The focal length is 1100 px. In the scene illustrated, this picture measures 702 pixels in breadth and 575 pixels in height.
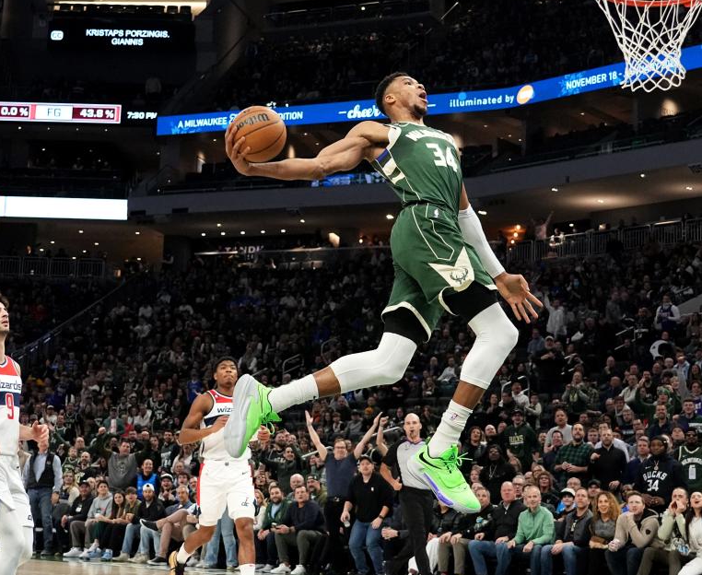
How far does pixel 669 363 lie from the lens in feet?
56.8

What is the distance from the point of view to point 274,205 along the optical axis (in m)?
37.1

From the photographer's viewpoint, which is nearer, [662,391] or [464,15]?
[662,391]

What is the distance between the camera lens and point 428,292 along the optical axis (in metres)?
5.41

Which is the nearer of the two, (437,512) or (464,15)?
(437,512)

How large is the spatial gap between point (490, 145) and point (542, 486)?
25.6 m

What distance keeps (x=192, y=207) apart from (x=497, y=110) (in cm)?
1087

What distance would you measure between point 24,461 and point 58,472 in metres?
0.94

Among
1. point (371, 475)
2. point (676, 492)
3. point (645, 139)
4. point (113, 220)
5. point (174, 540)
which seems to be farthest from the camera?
point (113, 220)

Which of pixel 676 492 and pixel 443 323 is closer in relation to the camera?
pixel 676 492

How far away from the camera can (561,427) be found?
14861 millimetres

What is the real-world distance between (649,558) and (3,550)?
7550mm

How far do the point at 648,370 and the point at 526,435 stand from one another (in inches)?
159

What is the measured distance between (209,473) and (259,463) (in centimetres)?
643

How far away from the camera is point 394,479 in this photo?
44.6 ft

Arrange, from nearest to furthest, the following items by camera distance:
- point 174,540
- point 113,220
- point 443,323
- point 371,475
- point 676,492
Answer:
point 676,492
point 371,475
point 174,540
point 443,323
point 113,220

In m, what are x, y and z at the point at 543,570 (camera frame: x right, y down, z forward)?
(2.19, 3.23, 12.54)

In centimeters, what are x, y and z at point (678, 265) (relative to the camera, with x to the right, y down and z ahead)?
(739, -49, 2492)

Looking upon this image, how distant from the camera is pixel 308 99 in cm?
3823

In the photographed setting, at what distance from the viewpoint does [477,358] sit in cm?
548

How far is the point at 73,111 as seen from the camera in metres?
39.7

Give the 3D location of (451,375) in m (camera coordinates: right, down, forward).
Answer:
(1.88, 1.64, 20.51)

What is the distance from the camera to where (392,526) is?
545 inches
